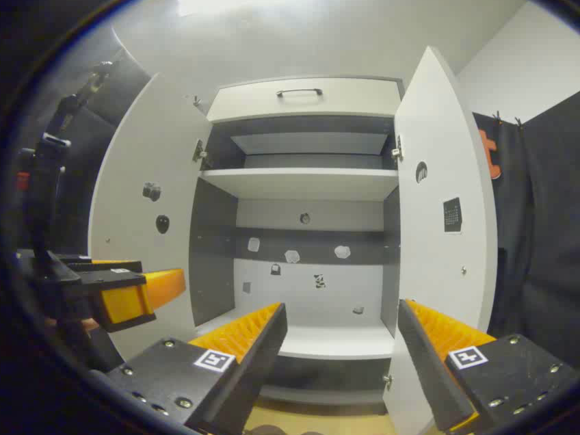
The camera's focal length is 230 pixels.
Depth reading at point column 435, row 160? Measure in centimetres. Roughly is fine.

24 cm

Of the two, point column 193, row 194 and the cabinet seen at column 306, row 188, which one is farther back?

the cabinet seen at column 306, row 188

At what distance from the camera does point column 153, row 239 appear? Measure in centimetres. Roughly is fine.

37 cm

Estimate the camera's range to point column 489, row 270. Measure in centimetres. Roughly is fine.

13 cm

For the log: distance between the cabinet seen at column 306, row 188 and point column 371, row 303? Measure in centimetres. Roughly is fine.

46 cm

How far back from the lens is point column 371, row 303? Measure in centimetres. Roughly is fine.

62 cm

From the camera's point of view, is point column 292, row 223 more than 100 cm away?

no

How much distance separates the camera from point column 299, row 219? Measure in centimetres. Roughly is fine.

72 cm

